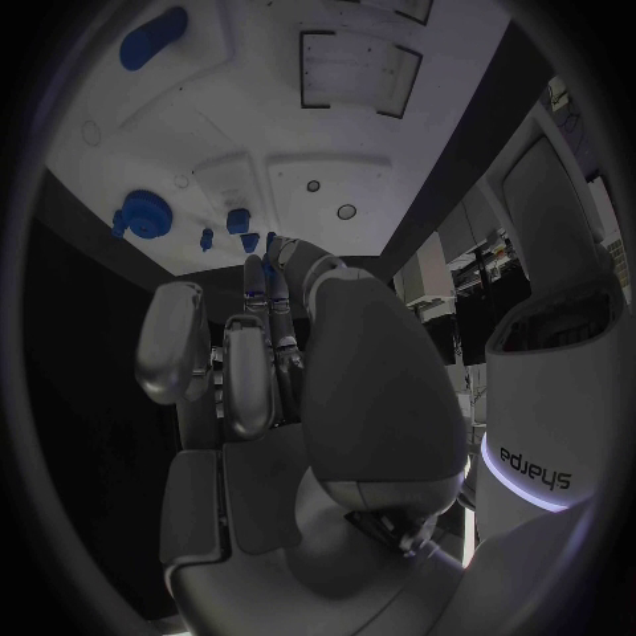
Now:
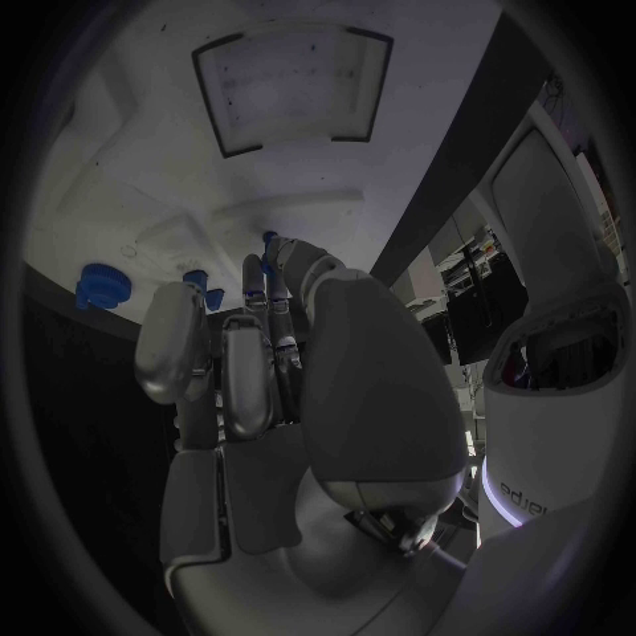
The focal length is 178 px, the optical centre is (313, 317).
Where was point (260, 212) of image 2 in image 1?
[311, 162]
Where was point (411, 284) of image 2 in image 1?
[420, 276]
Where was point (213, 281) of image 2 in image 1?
[254, 223]
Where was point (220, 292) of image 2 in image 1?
[256, 236]
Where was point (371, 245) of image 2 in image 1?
[393, 213]
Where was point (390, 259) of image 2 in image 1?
[407, 231]
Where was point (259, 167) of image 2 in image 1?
[316, 125]
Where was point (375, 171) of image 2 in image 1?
[402, 145]
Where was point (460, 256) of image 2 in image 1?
[472, 257]
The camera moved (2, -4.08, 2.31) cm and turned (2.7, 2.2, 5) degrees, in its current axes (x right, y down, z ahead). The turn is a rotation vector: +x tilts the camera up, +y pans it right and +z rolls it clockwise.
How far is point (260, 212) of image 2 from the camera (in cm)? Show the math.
Same point in image 1: (311, 162)
Lens distortion: too large to triangulate
Estimated depth ≈ 10.9 cm
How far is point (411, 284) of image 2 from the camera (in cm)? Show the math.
Same point in image 1: (420, 276)
Lens distortion: too large to triangulate
Estimated depth ≈ 122.8 cm
